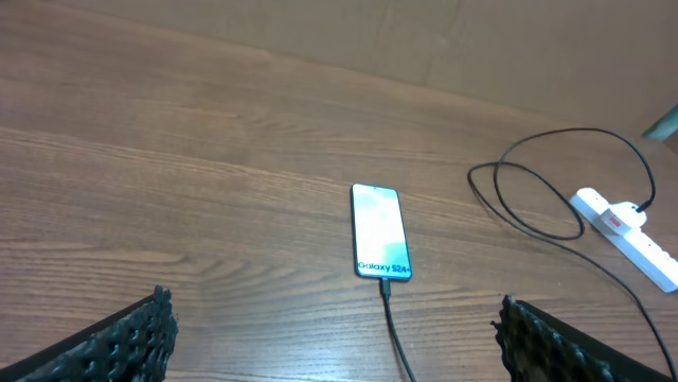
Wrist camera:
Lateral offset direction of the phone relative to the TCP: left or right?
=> right
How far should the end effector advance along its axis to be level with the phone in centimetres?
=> 32.0 cm
